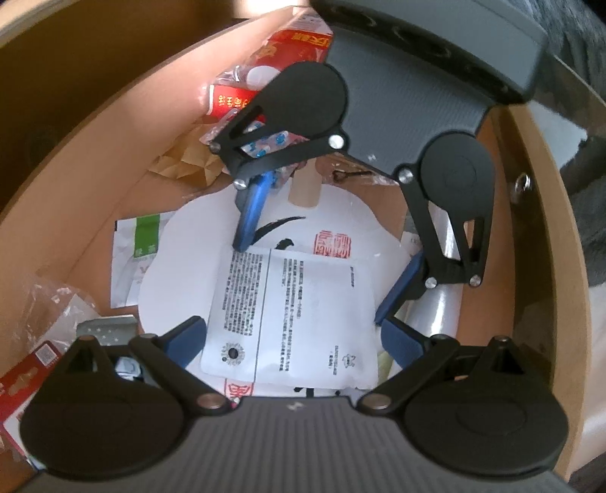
camera to the round white fan at pixel (177, 273) distance pls
Answer in a sentence. Don't guess: give "none" if it isn't shown.
The scene depth at the round white fan at pixel (177, 273) is 189 mm.

Find an open wooden drawer and give the pixel. Don't guess: give "none" if it isn't shown.
(94, 182)

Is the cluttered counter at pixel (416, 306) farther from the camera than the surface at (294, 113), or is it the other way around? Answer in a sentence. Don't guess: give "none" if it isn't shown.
none

If I'm looking through this camera, how far away is the white printed pouch at pixel (291, 314)? Answer in a sentence. Don't guess: give "none" if it isn't shown.
The camera is separated from the white printed pouch at pixel (291, 314) by 179 mm.

100 mm — is the red-white carton closer than that to the camera? Write 1 for yes and 0 for no. Don't guess: give "none" if it isn't shown.
0

Say the depth of the surface at (192, 308). Answer in a sentence.
The camera sees the surface at (192, 308) at a depth of 178 mm.

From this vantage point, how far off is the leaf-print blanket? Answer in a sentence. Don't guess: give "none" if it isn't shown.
none

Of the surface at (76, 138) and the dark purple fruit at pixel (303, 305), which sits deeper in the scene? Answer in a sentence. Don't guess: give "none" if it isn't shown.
none

